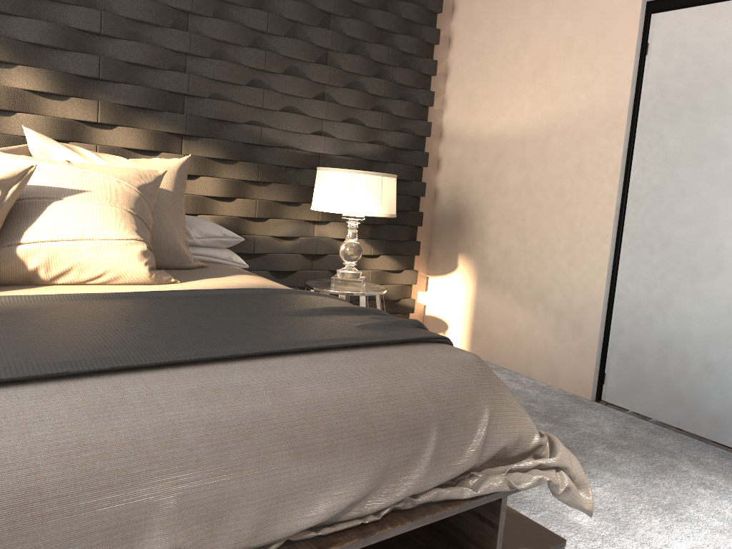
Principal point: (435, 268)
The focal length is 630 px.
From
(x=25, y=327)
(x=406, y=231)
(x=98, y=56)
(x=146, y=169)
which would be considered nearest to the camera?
(x=25, y=327)

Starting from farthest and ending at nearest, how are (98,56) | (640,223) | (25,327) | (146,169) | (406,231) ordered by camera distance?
(406,231) → (640,223) → (98,56) → (146,169) → (25,327)

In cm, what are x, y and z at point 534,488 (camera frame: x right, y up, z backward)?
(36, -80, -228)

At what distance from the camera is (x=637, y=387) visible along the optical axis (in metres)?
3.25

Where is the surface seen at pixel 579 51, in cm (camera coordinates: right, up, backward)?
(79, 119, -346)

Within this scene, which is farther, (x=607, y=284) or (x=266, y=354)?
(x=607, y=284)

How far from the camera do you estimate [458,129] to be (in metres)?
4.21

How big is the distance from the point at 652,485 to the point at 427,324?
229cm

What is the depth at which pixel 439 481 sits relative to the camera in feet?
5.06

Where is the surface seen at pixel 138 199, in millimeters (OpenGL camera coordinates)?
(-1040, 240, -2204)

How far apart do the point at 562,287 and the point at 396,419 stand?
88.0 inches

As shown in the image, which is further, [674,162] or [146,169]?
[674,162]

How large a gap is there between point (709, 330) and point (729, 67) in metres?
1.22

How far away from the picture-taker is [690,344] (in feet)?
9.94

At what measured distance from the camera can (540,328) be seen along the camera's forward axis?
3677 mm

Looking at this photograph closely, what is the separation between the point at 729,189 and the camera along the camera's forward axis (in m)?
2.89

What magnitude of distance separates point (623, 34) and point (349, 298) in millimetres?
2180

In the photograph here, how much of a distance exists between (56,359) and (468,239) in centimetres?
307

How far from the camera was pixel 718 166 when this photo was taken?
2.93m

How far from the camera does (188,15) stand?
10.2 ft

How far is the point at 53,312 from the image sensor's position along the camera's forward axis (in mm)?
1564

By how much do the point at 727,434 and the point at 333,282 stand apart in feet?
6.82

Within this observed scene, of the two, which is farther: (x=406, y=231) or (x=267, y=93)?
(x=406, y=231)
